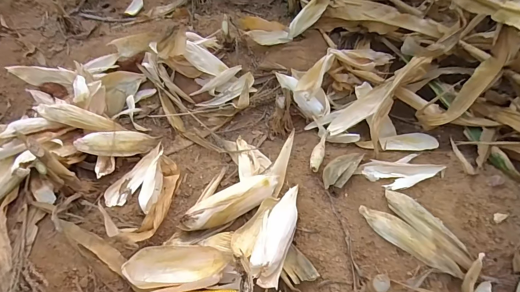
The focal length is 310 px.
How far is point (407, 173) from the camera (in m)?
0.751
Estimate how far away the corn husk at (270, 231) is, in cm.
69.6
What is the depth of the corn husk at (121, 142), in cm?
90.0
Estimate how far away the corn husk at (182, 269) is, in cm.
68.5
